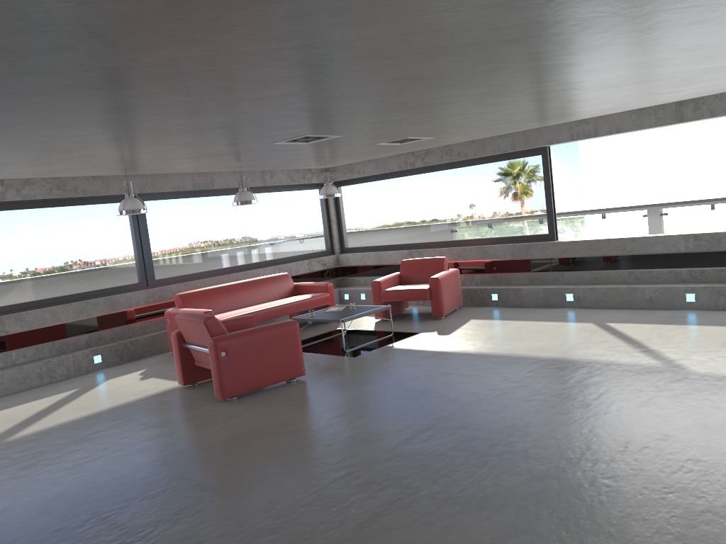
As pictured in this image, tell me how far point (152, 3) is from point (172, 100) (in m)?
1.84

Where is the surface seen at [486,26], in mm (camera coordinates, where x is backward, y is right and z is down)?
(-3251, 640, -1270)

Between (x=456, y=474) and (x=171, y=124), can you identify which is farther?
(x=171, y=124)

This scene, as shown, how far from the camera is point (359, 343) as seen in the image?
856 centimetres

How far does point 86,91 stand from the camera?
363 centimetres

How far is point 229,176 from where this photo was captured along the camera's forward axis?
11012mm

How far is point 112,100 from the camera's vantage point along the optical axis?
12.9ft

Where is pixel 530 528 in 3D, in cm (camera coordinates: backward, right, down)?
(-334, 89, 136)

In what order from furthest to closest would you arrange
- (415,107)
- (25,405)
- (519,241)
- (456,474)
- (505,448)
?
(519,241), (25,405), (415,107), (505,448), (456,474)

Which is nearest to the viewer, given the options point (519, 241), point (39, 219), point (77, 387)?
point (77, 387)

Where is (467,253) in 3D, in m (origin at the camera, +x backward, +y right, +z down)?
(-10.92, 1.82, -0.31)

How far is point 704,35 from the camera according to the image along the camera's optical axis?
4050 mm

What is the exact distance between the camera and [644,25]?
363 centimetres

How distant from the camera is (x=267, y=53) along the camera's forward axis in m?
3.28

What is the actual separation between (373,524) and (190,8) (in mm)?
2806

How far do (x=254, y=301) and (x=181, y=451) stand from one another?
5.19 metres

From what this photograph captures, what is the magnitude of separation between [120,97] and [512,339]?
546 cm

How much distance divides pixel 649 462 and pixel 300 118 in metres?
3.79

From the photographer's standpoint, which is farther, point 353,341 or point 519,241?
point 519,241

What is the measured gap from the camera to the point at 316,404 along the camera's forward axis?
5993 mm

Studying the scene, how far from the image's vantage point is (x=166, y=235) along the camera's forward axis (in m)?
10.2

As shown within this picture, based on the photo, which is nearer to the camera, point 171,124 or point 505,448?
point 505,448

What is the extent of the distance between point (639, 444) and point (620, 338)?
3.18 metres
